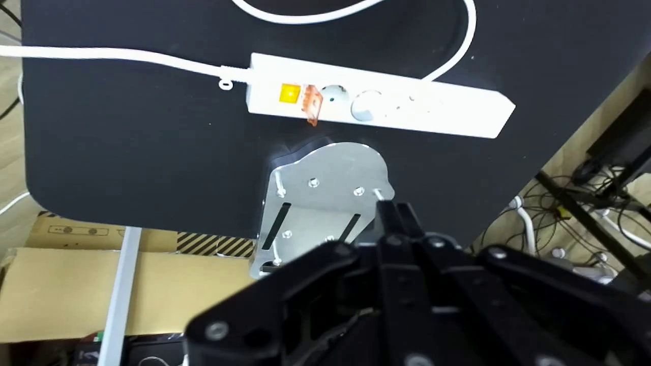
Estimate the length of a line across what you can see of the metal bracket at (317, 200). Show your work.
True span ≈ 18.8 cm
Edges: (260, 223), (387, 174)
Apparent span = √((387 - 260)² + (223 - 174)²) = 136 px
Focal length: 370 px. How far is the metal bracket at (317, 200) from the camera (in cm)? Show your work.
Depth = focal length × true span / apparent span = 370 × 18.8 / 136 = 51.1 cm
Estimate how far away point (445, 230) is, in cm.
66.1
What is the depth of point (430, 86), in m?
0.443
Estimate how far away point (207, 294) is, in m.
1.276
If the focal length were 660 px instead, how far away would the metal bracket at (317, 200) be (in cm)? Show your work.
Depth = focal length × true span / apparent span = 660 × 18.8 / 136 = 91.2 cm
